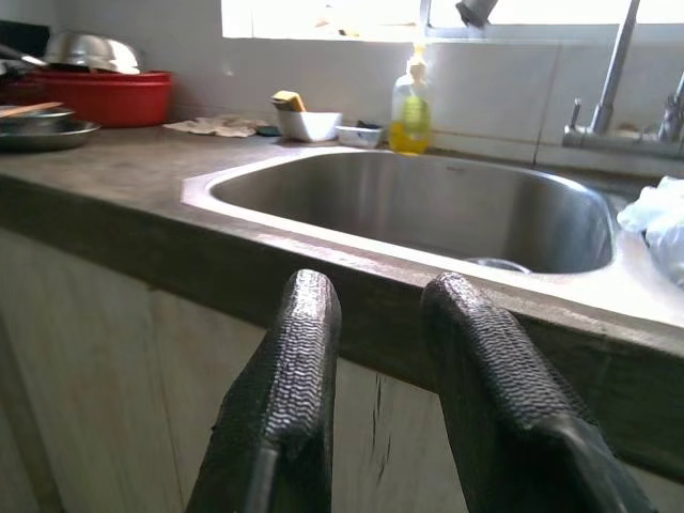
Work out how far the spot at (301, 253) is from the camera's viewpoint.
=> approximately 31.9cm
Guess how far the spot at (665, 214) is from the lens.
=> approximately 38.0cm
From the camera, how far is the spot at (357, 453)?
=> approximately 38.9cm
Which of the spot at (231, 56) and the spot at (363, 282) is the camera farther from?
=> the spot at (231, 56)
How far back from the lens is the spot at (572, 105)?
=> approximately 68.9cm
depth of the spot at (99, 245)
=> approximately 45.5cm
